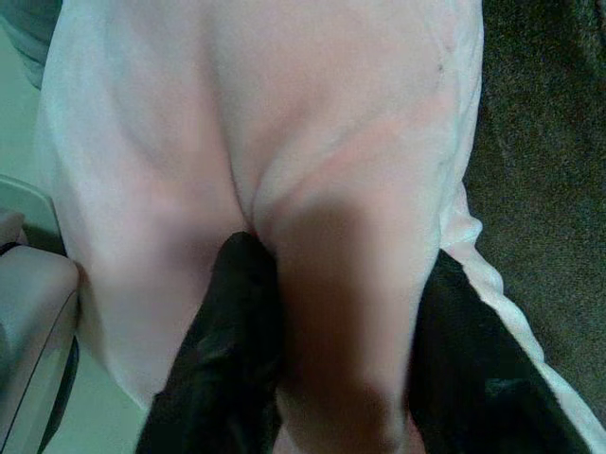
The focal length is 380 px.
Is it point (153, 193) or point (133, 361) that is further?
point (133, 361)

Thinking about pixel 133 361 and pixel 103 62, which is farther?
pixel 133 361

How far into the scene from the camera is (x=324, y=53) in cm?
6.5

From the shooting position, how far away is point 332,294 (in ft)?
0.218

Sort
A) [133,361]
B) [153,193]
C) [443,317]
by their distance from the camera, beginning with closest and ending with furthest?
[443,317], [153,193], [133,361]

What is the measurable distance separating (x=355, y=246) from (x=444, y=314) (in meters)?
0.018

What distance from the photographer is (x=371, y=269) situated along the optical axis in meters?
0.064

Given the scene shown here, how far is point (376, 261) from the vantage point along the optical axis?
64 mm

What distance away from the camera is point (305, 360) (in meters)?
0.070

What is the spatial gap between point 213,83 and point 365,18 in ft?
0.105

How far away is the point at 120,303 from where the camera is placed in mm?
121

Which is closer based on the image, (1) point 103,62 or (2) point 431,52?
(2) point 431,52

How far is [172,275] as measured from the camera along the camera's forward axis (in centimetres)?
10.8

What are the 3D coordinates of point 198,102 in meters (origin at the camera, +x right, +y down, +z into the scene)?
(-0.023, -0.027, 0.083)

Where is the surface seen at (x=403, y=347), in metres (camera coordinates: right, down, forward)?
(0.017, 0.021, 0.066)

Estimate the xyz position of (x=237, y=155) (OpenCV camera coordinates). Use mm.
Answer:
(-14, -14, 81)

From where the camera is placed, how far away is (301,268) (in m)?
0.069

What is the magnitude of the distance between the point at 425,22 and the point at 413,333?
56 millimetres

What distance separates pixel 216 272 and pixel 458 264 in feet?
0.148

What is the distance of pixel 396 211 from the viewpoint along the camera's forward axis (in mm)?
65

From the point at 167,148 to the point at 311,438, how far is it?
72 millimetres

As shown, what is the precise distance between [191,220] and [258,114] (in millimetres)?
40

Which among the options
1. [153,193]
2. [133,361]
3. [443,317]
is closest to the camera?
[443,317]
